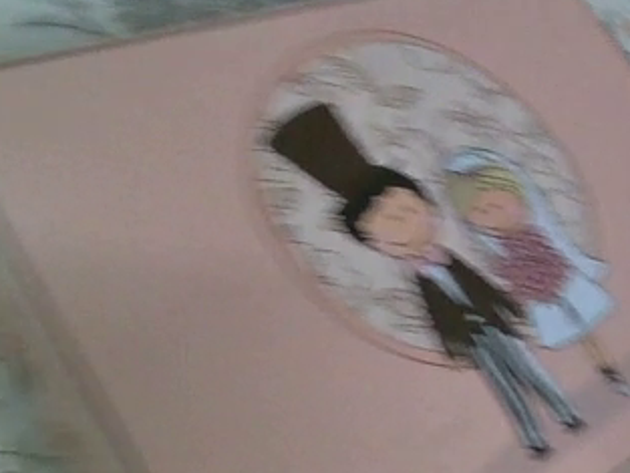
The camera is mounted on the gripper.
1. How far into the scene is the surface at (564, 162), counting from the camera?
264 millimeters.
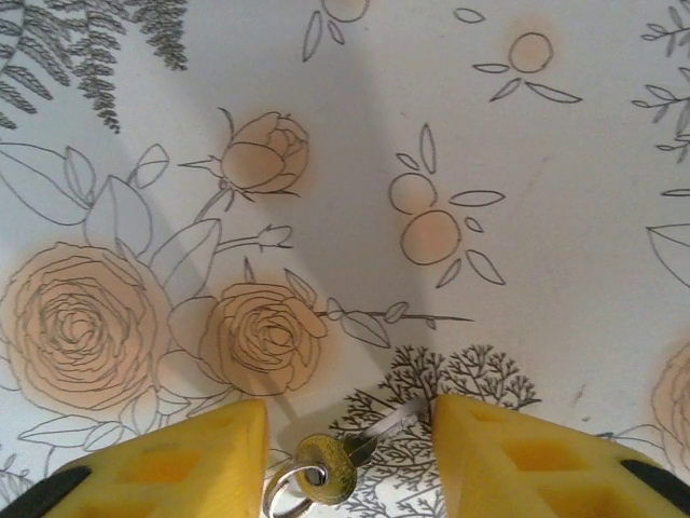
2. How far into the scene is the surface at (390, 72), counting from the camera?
86 millimeters.
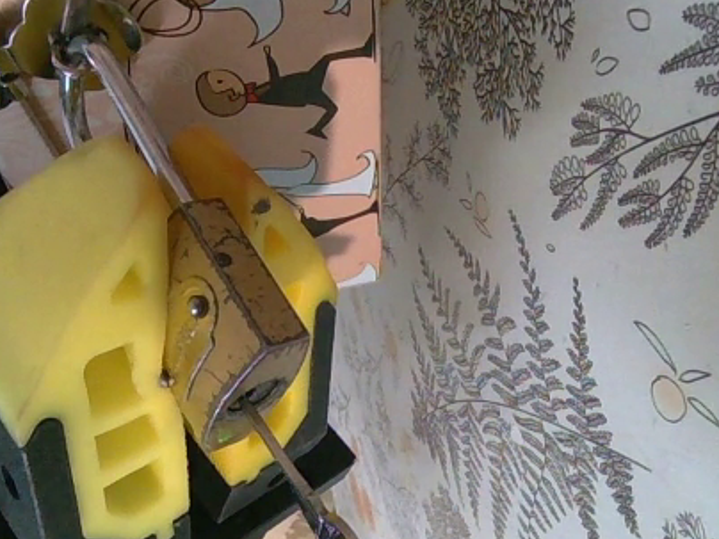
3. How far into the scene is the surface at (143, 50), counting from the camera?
130 millimeters.
